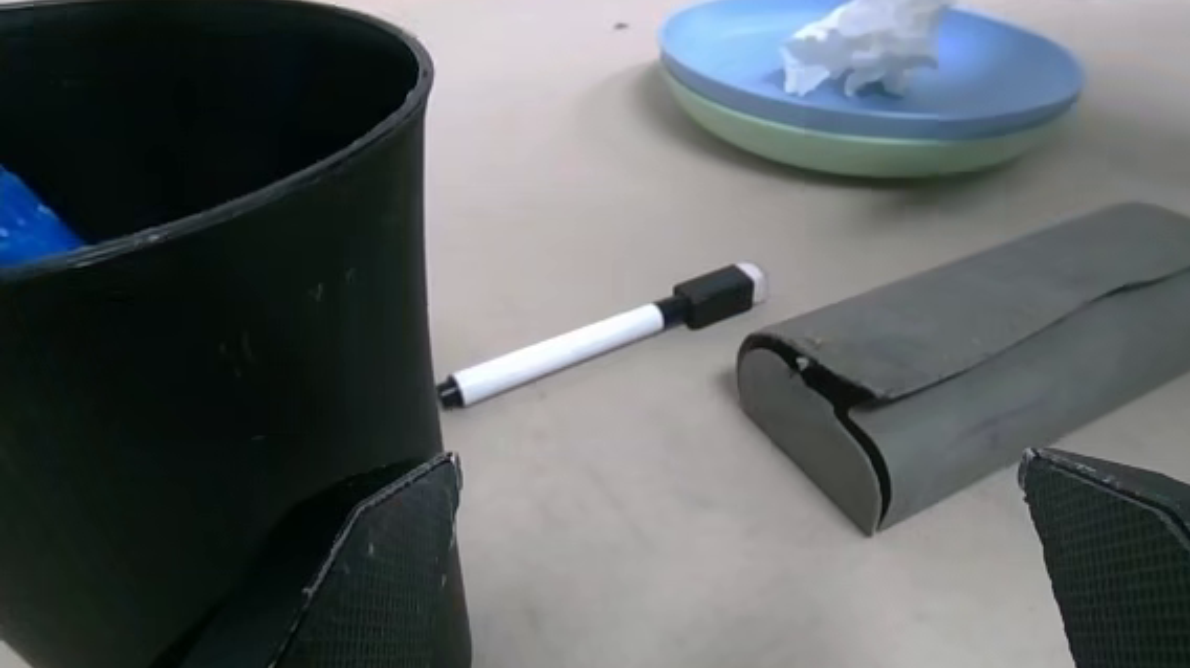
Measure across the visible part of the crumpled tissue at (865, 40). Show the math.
Actual size ≈ 4.4 cm
Edge pixels: (844, 3), (898, 96)
Size in the image = √((898 − 844)² + (96 − 3)²) = 108 px
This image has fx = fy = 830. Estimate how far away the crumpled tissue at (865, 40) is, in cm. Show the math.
Distance from the camera = focal length × actual size / size in the image = 830 × 4.4 / 108 = 33.8 cm
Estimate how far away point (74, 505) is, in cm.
7.3
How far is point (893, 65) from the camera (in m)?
0.34
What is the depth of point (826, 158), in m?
0.30
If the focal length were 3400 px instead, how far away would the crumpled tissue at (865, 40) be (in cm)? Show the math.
Distance from the camera = focal length × actual size / size in the image = 3400 × 4.4 / 108 = 138.5 cm
